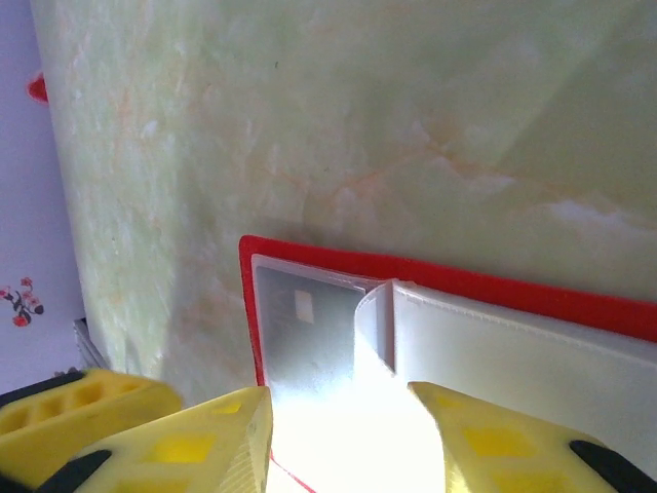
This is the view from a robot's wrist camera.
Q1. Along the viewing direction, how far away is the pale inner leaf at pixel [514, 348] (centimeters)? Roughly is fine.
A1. roughly 9 centimeters

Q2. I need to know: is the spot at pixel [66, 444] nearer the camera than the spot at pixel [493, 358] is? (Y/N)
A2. N

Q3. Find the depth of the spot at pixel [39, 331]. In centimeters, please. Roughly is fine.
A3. roughly 56 centimeters

